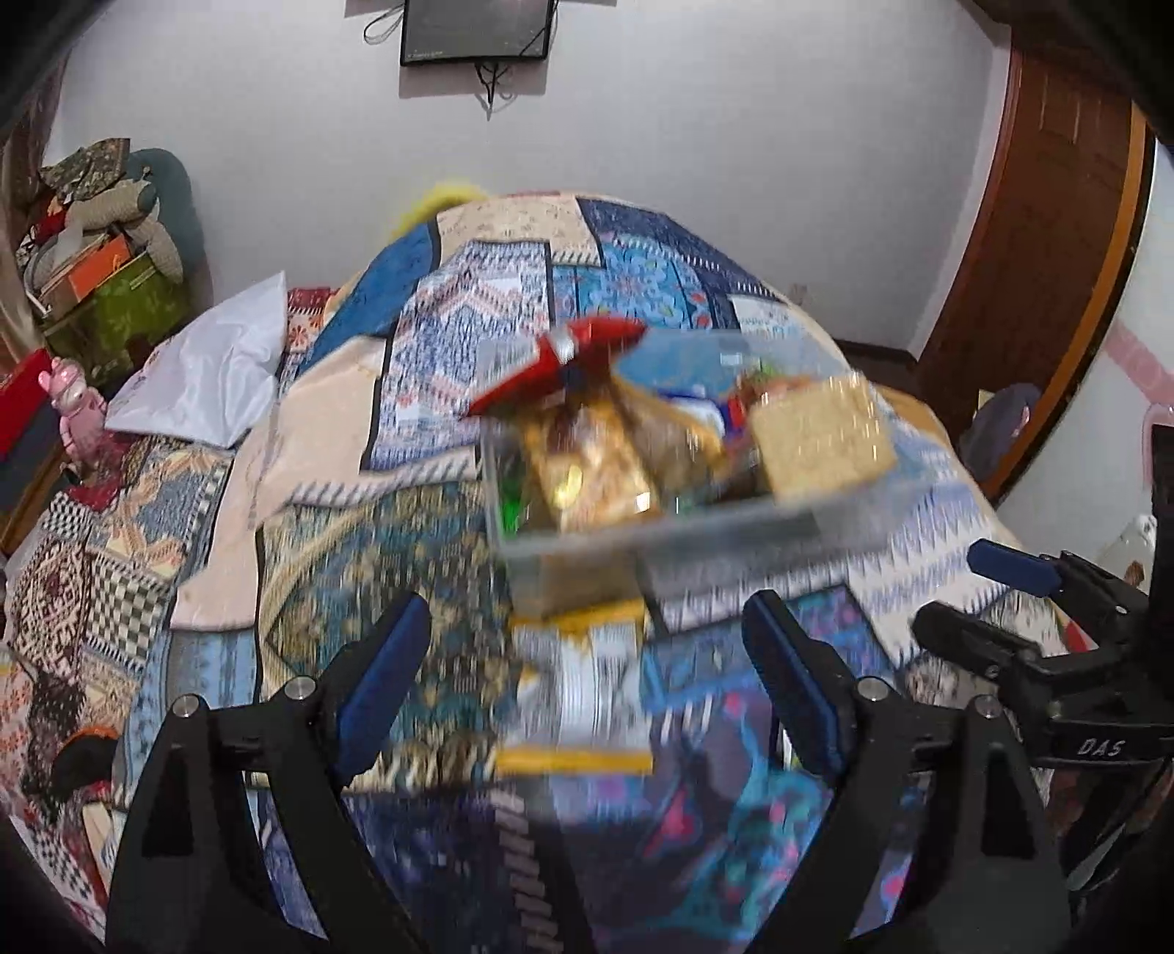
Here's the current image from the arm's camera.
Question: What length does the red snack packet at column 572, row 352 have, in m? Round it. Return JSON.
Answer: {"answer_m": 0.08}

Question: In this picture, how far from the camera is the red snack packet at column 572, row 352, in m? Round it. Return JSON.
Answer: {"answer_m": 0.19}

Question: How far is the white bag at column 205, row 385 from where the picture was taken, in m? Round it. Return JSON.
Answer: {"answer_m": 0.55}

